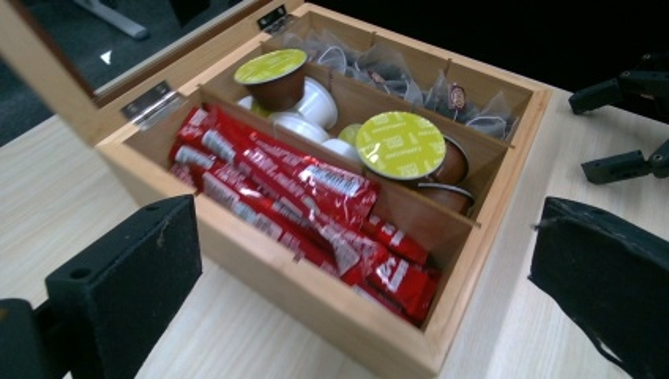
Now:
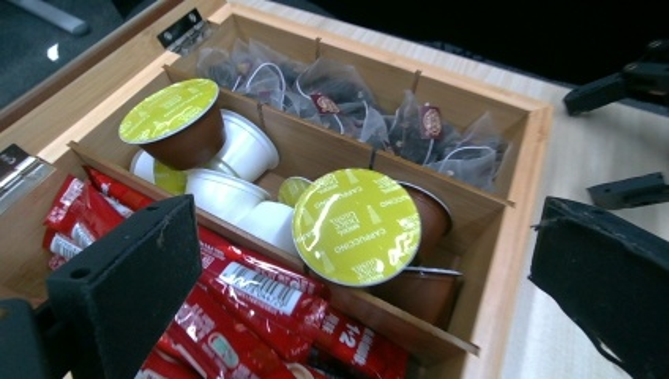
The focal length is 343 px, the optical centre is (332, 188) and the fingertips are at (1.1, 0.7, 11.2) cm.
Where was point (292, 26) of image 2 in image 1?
[354, 23]
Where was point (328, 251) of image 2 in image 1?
[381, 157]
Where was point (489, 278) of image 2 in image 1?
[491, 189]
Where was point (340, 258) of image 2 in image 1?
[389, 161]
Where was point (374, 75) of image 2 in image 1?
[415, 61]
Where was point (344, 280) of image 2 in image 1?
[392, 174]
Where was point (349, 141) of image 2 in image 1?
[395, 99]
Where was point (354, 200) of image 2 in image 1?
[400, 129]
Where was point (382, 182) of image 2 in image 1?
[420, 121]
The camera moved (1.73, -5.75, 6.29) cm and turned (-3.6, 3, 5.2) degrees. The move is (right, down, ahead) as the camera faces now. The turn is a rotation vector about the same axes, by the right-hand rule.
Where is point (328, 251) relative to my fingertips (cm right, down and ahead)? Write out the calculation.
Match in image 1: (381, 157)
Lens distortion: small
Without the rotation = (381, 157) rotated by (3.6, -3, -5.2) degrees = (359, 132)
Parallax in y = 132 - 251 = -119 px
Pixels from centre = 132 - 188 = -56 px
Depth = (focal length · move down - pixels from centre · move ahead) / parallax = (343 · (-5.75) - (-56) · 6.29) / (-119) = (-1972.25 - (-352.24)) / (-119) = -1620.01 / (-119) = 13.6 cm
Right of the camera = (x - centre x) · depth / focal length = (328 - 332) · 13.6 / 343 = -0.2 cm
Down from the camera = (y - centre y) · depth / focal length = (251 - 188) · 13.6 / 343 = 2.5 cm
Offset = (right, down, depth) - fingertips = (-0.2, 2.5, 13.6) - (1.1, 0.7, 11.2) = (-1.3, 1.8, 2.4) cm
Would closing now pinch that exact spot? no
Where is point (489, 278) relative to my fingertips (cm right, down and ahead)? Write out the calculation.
Match in image 1: (491, 189)
Lens distortion: small
Without the rotation = (491, 189) rotated by (3.6, -3, -5.2) degrees = (469, 154)
Parallax in y = 154 - 278 = -124 px
Pixels from centre = 154 - 188 = -34 px
Depth = (focal length · move down - pixels from centre · move ahead) / parallax = (343 · (-5.75) - (-34) · 6.29) / (-124) = (-1972.25 - (-213.86)) / (-124) = -1758.39 / (-124) = 14.2 cm
Right of the camera = (x - centre x) · depth / focal length = (489 - 332) · 14.2 / 343 = 6.5 cm
Down from the camera = (y - centre y) · depth / focal length = (278 - 188) · 14.2 / 343 = 3.7 cm
Offset = (right, down, depth) - fingertips = (6.5, 3.7, 14.2) - (1.1, 0.7, 11.2) = (5.4, 3.0, 3.0) cm
Would closing now pinch that exact spot? no
